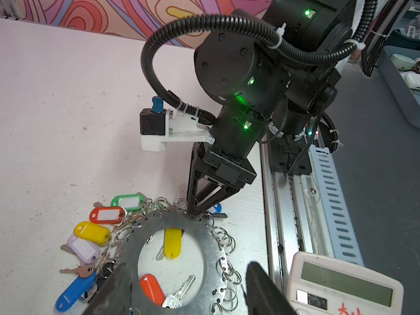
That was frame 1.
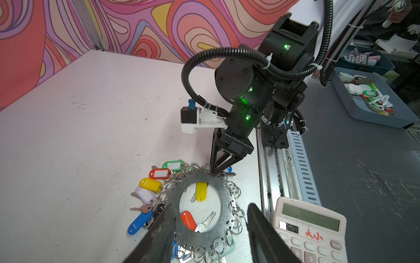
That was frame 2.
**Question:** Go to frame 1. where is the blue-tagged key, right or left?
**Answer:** left

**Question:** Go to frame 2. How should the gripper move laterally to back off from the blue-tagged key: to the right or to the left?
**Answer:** right

